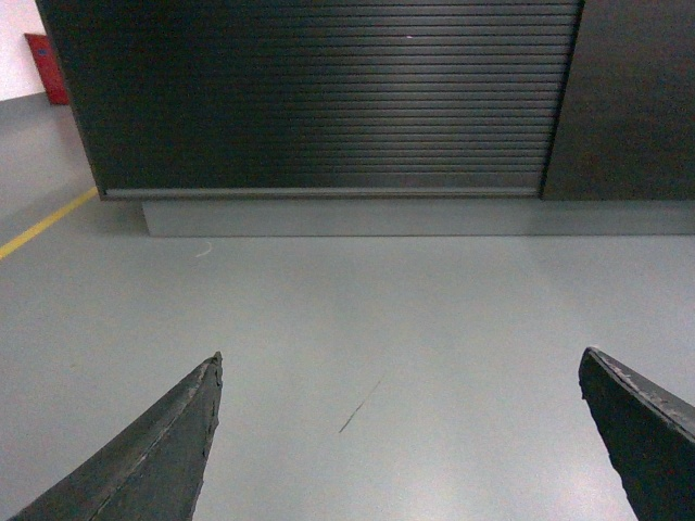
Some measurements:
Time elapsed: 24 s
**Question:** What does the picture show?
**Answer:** A smooth grey floor in front of a large dark slatted shutter or panel, with two dark gripper fingers at the lower edges.

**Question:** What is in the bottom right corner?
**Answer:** A dark gripper finger

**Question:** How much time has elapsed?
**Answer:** 24 seconds have elapsed.

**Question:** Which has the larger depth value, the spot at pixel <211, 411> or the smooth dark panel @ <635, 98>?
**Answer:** the smooth dark panel @ <635, 98>

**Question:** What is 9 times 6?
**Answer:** 9 times 6 is 54.

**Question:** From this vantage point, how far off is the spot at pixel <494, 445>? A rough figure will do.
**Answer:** 77cm

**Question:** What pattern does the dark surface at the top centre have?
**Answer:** Horizontal slats

